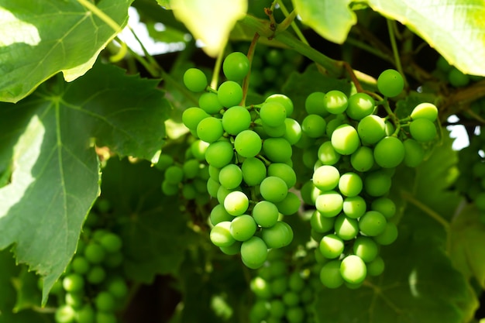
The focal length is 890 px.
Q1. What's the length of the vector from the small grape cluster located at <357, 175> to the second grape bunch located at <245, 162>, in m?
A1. ~0.068 m

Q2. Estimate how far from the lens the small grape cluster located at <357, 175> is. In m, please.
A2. ~0.507 m

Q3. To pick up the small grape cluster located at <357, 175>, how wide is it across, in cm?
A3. ~6.4 cm

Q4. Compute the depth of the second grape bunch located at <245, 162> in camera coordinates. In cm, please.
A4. ~48.4 cm

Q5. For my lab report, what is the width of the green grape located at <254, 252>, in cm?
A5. ~1.4 cm

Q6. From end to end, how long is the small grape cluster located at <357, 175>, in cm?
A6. ~12.4 cm

